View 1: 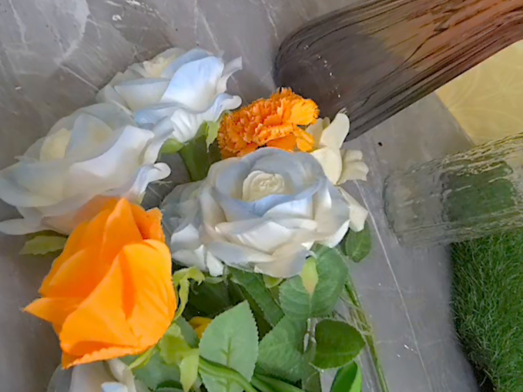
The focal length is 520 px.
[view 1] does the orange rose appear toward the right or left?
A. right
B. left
B. left

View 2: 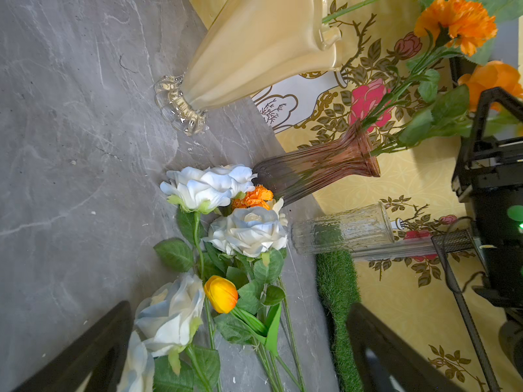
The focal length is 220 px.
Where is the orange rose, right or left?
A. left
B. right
B. right

